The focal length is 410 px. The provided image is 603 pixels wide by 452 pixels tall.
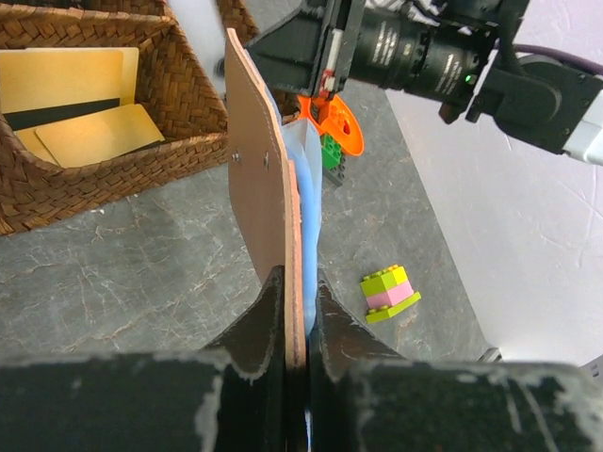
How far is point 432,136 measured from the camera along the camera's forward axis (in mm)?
816

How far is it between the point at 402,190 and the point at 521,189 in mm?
220

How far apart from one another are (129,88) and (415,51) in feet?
0.726

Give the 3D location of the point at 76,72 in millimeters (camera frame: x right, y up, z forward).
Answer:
(-149, 102, 269)

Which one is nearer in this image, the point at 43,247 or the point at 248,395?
the point at 248,395

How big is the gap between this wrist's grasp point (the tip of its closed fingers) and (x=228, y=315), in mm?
202

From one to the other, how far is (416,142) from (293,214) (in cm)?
77.9

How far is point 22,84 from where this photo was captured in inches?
9.61

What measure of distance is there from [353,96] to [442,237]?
1.018ft

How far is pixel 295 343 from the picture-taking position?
0.277 ft

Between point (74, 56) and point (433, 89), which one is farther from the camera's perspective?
point (433, 89)

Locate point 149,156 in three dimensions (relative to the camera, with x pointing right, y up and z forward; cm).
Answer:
(-9.0, 4.1, 24.2)

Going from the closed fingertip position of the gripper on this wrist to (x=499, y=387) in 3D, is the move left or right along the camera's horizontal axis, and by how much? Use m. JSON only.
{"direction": "right", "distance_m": 0.016}

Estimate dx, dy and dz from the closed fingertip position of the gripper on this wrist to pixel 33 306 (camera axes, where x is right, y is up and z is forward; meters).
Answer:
(-0.154, -0.028, 0.086)

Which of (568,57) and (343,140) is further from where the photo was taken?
(343,140)

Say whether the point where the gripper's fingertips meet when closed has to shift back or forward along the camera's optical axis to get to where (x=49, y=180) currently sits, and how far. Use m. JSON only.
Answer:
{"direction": "forward", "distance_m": 0.048}

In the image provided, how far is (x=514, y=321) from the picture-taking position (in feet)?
2.427

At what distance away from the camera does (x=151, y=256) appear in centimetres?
30.3

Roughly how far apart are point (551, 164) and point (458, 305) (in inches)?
11.53

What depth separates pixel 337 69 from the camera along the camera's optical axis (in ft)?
0.997

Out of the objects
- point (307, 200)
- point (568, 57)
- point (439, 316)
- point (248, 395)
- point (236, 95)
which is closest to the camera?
point (248, 395)

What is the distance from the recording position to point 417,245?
67.3 centimetres

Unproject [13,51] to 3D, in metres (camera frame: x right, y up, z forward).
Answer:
(-0.164, 0.100, 0.231)

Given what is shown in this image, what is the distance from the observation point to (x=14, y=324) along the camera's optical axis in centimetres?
22.5

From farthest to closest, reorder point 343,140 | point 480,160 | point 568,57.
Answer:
1. point 480,160
2. point 343,140
3. point 568,57

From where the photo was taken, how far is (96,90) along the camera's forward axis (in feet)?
0.949
